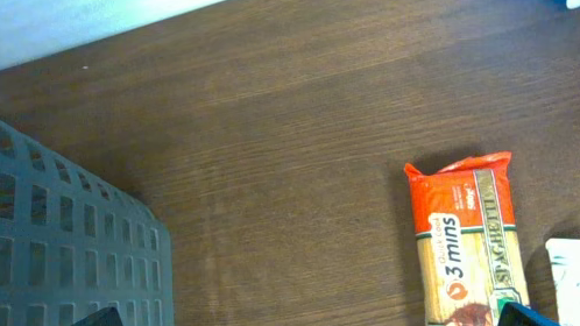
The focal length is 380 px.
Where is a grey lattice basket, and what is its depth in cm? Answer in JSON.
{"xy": [57, 243], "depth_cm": 23.2}
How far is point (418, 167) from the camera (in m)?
0.380
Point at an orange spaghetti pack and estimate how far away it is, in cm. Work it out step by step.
Location: (464, 210)
Edge pixels: (424, 286), (523, 273)
Size in the image = sqrt((523 - 424)^2 + (286 - 273)^2) = 100 px
True size: about 8.1 cm
Distance = focal length * true size / size in the image = 380 * 8.1 / 100 = 30.8 cm
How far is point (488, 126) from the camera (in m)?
0.376
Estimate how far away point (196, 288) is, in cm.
39.5
